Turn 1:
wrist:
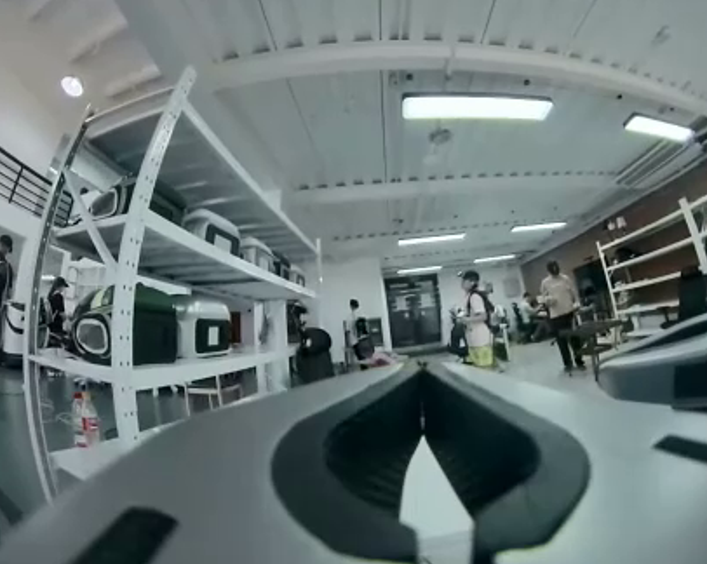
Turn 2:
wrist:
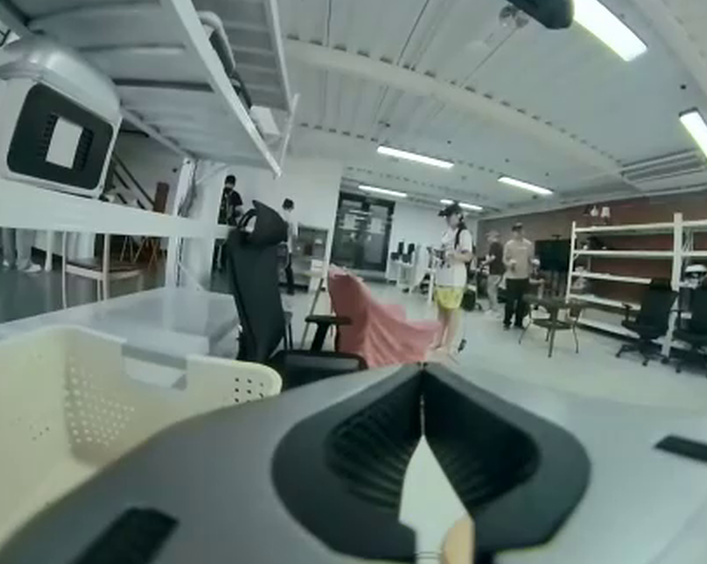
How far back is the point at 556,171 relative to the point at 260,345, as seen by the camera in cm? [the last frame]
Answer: 227
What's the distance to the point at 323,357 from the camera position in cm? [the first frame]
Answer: 189
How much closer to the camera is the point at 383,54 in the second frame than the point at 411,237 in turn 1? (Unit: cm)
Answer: 240
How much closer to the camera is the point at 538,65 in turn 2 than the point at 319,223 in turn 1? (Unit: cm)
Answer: 294
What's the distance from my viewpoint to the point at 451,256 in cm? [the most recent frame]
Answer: 226
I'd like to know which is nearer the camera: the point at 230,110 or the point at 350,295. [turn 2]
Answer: point at 230,110
